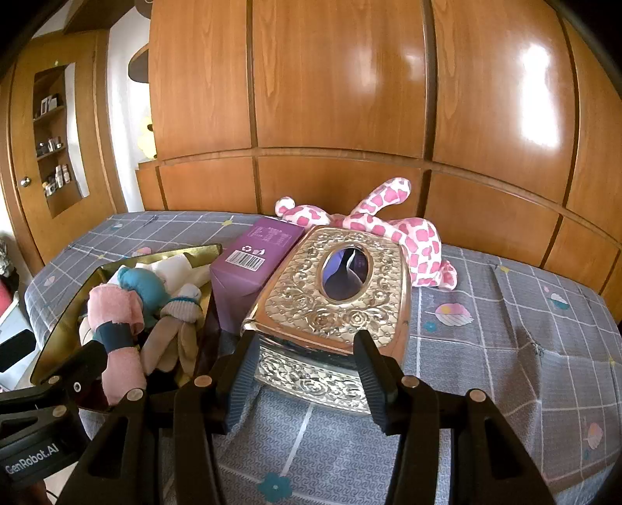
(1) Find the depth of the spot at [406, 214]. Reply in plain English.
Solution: The z-distance from the camera to the spot at [406, 214] is 0.478 m.
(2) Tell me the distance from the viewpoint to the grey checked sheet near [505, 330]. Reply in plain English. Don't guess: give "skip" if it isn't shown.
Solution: Relative to the camera, the grey checked sheet near [505, 330] sits at a depth of 0.255 m.
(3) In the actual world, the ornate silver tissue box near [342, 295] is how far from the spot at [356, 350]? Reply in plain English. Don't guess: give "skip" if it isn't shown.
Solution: Between the ornate silver tissue box near [342, 295] and the spot at [356, 350], the distance is 0.073 m.
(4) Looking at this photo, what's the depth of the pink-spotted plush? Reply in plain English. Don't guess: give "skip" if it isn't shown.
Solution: The camera is separated from the pink-spotted plush by 0.261 m.
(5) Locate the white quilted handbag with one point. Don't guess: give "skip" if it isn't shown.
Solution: skip
